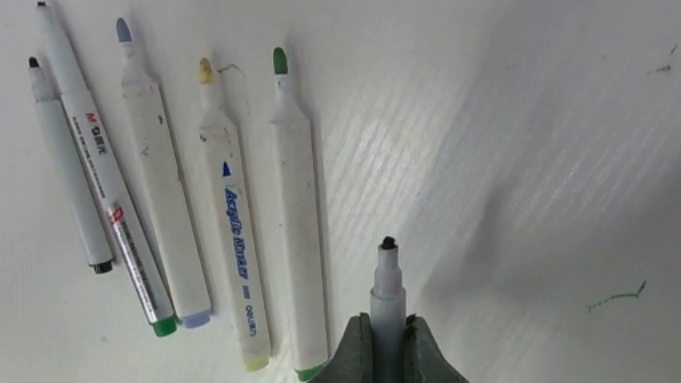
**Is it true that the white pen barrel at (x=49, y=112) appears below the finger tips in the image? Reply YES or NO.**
NO.

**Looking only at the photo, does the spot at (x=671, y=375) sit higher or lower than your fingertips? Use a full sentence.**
The spot at (x=671, y=375) is lower in the photo.

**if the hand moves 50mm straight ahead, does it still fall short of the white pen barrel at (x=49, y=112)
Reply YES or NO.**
YES.

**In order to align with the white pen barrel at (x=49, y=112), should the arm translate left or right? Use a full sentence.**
To line up with the white pen barrel at (x=49, y=112), the gripper must shift left.

